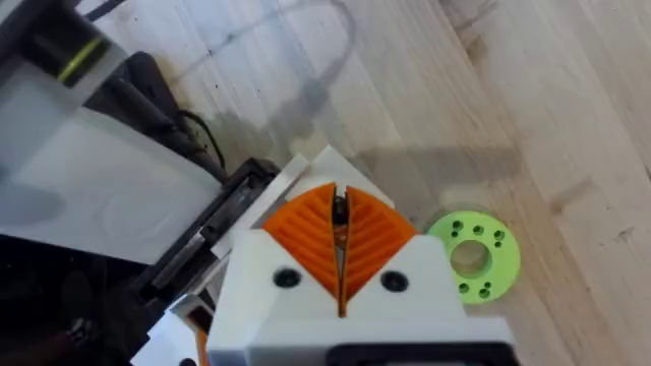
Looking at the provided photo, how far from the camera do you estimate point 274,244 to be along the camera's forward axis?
150 millimetres

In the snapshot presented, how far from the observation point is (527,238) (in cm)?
35.8

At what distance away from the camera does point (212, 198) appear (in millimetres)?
198

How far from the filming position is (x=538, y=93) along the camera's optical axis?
0.345 m

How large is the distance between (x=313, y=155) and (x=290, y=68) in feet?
0.300

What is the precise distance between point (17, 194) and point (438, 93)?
0.325 m

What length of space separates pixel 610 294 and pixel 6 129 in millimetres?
455

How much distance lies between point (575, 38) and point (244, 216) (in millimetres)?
336

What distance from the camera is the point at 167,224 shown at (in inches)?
7.37

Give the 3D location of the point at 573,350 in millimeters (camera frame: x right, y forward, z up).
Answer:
(236, 360, -168)

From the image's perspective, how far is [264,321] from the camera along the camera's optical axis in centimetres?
11.2

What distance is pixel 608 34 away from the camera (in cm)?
33.3

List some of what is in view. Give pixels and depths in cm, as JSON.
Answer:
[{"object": "green disc", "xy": [470, 256], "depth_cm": 36.6}]

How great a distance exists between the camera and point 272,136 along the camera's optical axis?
0.388m

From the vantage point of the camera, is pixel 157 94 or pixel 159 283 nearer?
pixel 159 283

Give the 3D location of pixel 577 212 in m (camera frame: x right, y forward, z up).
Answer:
(0.232, 0.349, -0.033)

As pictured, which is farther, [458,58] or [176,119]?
[176,119]

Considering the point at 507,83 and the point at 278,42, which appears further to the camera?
the point at 278,42
